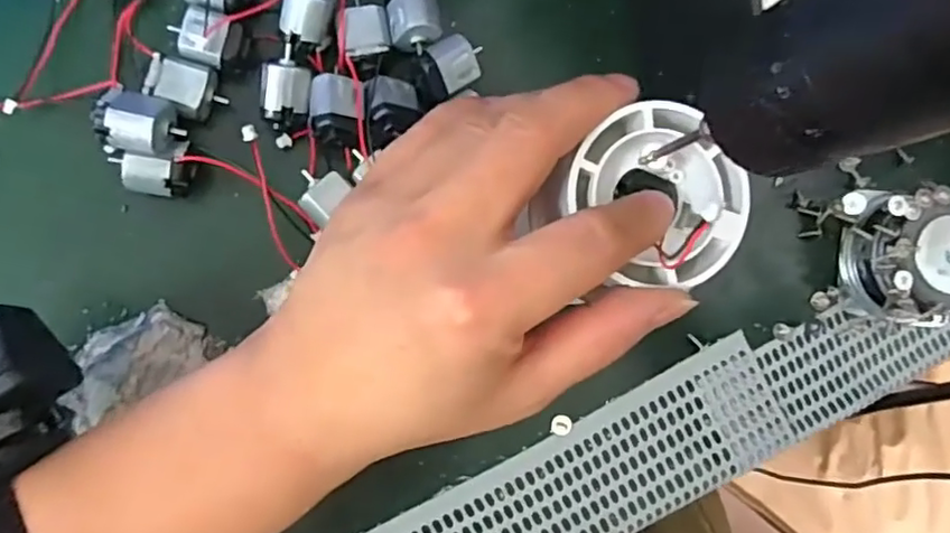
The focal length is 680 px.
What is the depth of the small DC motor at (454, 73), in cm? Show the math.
Edges: (451, 34), (451, 97)
Real size ≈ 2.4 cm
Apparent size = 97 − 34 = 63 px
Depth = focal length × real size ÷ apparent size = 680 × 2.4 ÷ 63 = 25.9 cm
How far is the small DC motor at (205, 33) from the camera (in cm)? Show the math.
Edges: (168, 25), (241, 50)
Real size ≈ 2.7 cm
Apparent size = √((241 − 168)² + (50 − 25)²) = 77 px
Depth = focal length × real size ÷ apparent size = 680 × 2.7 ÷ 77 = 23.8 cm
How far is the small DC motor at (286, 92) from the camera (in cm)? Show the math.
Edges: (290, 41), (280, 133)
Real size ≈ 3.4 cm
Apparent size = √((290 − 280)² + (133 − 41)²) = 93 px
Depth = focal length × real size ÷ apparent size = 680 × 3.4 ÷ 93 = 24.9 cm
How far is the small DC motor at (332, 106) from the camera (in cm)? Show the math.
Edges: (332, 73), (332, 147)
Real size ≈ 2.7 cm
Apparent size = 147 − 73 = 74 px
Depth = focal length × real size ÷ apparent size = 680 × 2.7 ÷ 74 = 24.8 cm
